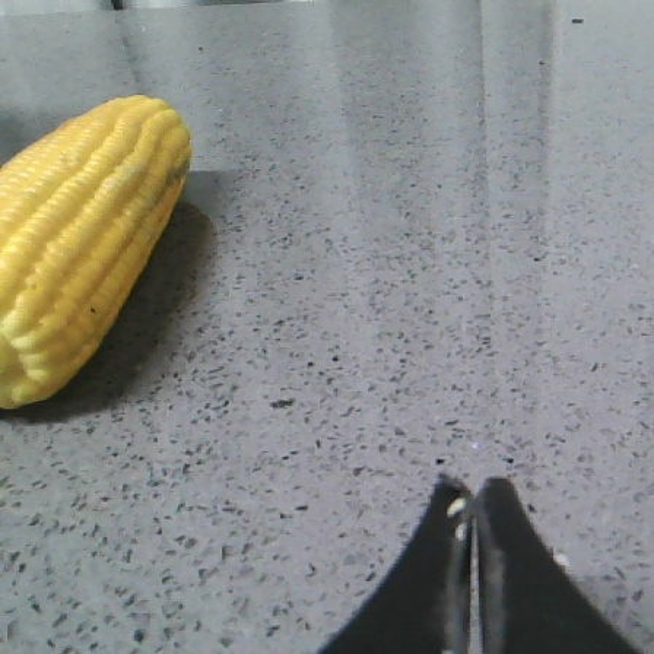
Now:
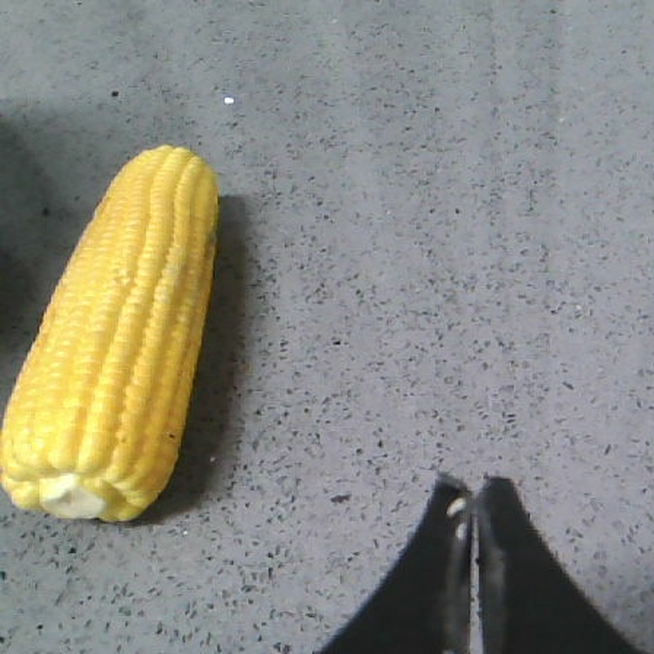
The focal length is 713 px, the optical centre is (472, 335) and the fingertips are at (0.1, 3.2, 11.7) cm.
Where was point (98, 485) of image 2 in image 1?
out of view
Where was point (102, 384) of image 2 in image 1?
[22, 231]
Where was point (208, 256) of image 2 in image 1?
[170, 184]
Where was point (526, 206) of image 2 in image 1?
[510, 184]
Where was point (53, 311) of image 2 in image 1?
out of view
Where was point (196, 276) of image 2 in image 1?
[152, 189]
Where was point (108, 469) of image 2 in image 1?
[9, 314]
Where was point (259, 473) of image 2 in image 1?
[190, 380]
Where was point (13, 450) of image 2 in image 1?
out of view
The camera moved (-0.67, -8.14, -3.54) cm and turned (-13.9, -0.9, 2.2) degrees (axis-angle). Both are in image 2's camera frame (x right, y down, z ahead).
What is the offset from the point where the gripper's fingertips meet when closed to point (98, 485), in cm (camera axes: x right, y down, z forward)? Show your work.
Same point in image 1: out of view, so can't triangulate
Depth ≈ 21.1 cm
Right of the camera = (x - centre x) * depth / focal length = (98 - 472) * 21.1 / 713 = -11.1 cm
Down from the camera = (y - centre y) * depth / focal length = (485 - 335) * 21.1 / 713 = 4.4 cm
Offset = (right, down, depth) - fingertips = (-11.1, 4.4, 21.1) - (0.1, 3.2, 11.7) = (-11.2, 1.2, 9.4) cm
Between the fingers? no
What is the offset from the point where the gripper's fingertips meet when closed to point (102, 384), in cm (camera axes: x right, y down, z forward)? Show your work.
Same point in image 1: (22, 231)
Lens distortion: small
Without the rotation = (22, 231) rotated by (13.9, 0.9, -2.2) degrees = (2, 65)
Shift in y = 65 - 384 = -319 px
Pixels from centre = 65 - 335 = -270 px
Depth = (focal length * move down - pixels from centre * move ahead) / shift = (713 * (-8.14) - (-270) * (-3.54)) / (-319) = (-5803.82 - 955.8) / (-319) = -6759.62 / (-319) = 21.2 cm
Right of the camera = (x - centre x) * depth / focal length = (102 - 472) * 21.2 / 713 = -11.0 cm
Down from the camera = (y - centre y) * depth / focal length = (384 - 335) * 21.2 / 713 = 1.5 cm
Offset = (right, down, depth) - fingertips = (-11.0, 1.5, 21.2) - (0.1, 3.2, 11.7) = (-11.1, -1.7, 9.5) cm
Between the fingers? no
